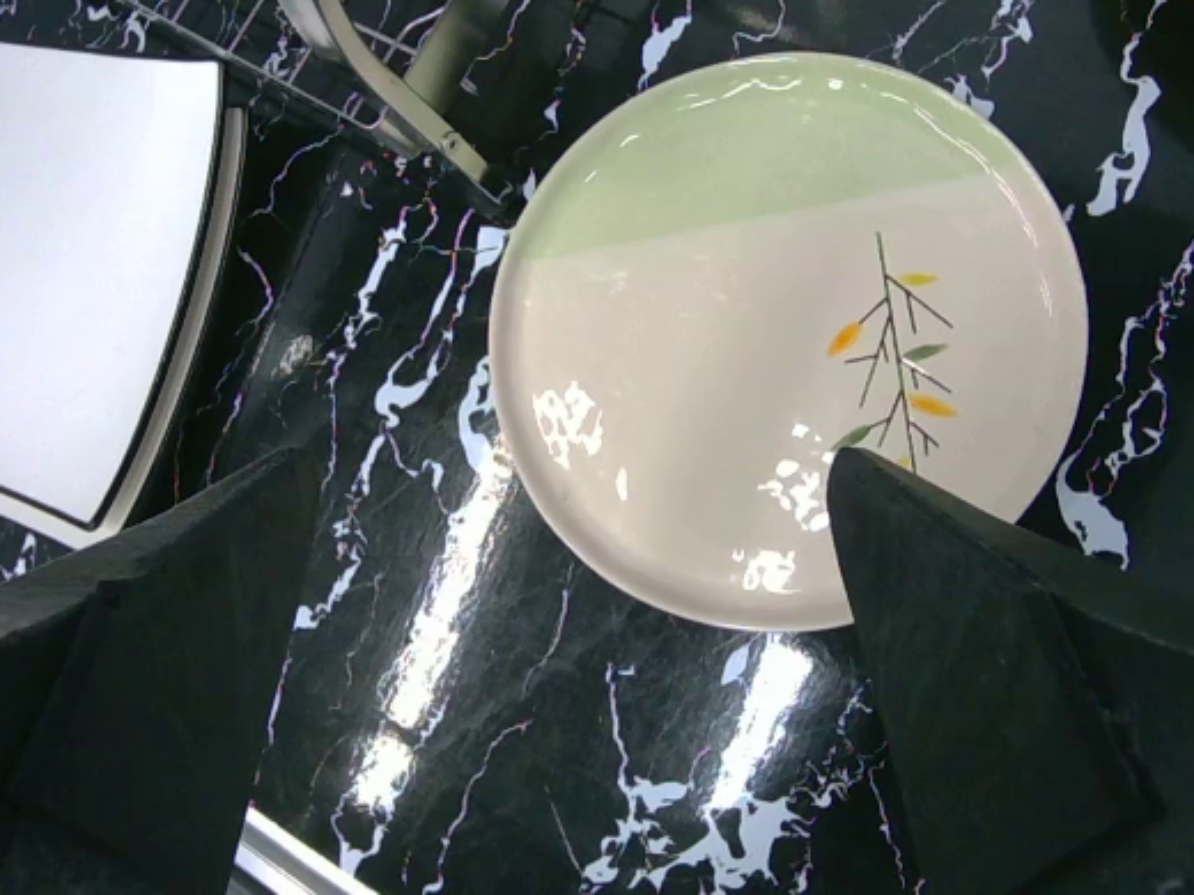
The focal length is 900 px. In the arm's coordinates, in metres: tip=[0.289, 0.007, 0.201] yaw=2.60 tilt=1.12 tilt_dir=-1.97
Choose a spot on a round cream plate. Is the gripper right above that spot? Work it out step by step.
Round cream plate: pixel (793, 258)
Where the gripper would land: (732, 519)
Offset right in the picture ≈ 0.028 m
Offset up in the picture ≈ 0.094 m
Picture right, in the arm's axes = (cos(yaw), sin(yaw)) = (cos(2.60), sin(2.60)) = (-0.857, 0.516)
Picture up, in the arm's axes = (-sin(yaw), cos(yaw)) = (-0.516, -0.857)
Move = offset right × picture right + offset up × picture up = 0.028 × (-0.857, 0.516) + 0.094 × (-0.516, -0.857) = (-0.072, -0.066) m
Goal = tip + move = (0.289, 0.007) + (-0.072, -0.066) = (0.217, -0.059) m
Length of the move = √((-0.072)² + (-0.066)²) = 0.098 m
Lined up (within 0.02 m)? 0.098 ≥ 0.02, so no
